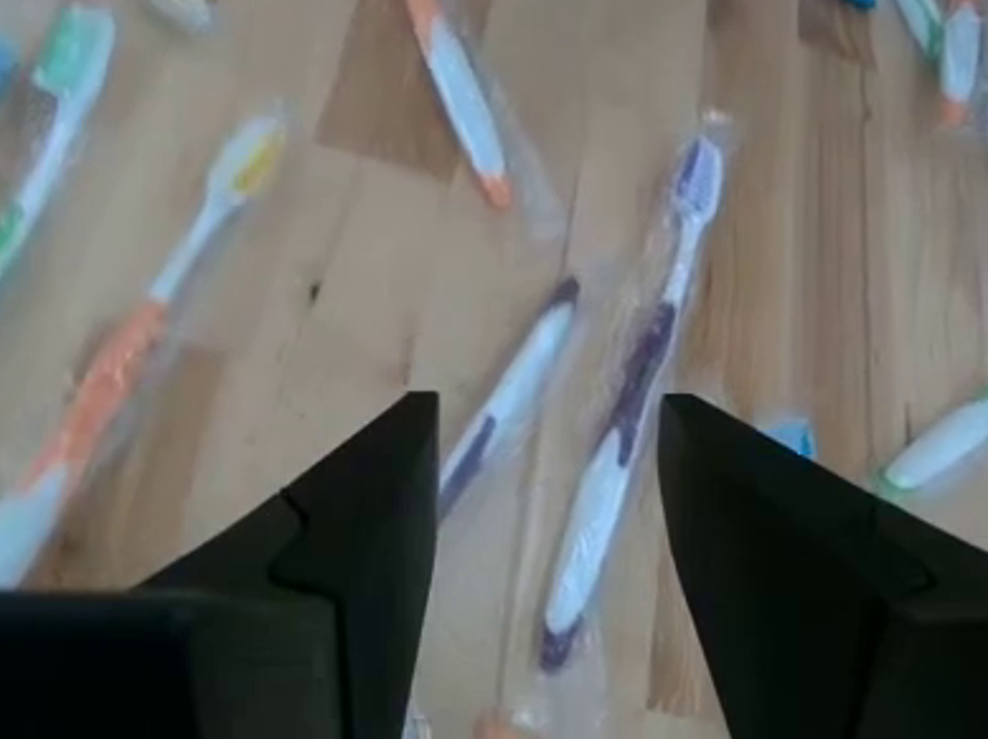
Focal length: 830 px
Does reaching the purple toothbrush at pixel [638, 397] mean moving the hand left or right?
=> right
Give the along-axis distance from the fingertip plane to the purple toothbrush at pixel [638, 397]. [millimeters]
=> 139
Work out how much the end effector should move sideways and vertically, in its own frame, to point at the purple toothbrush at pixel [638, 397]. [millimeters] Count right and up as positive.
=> [43, -70]
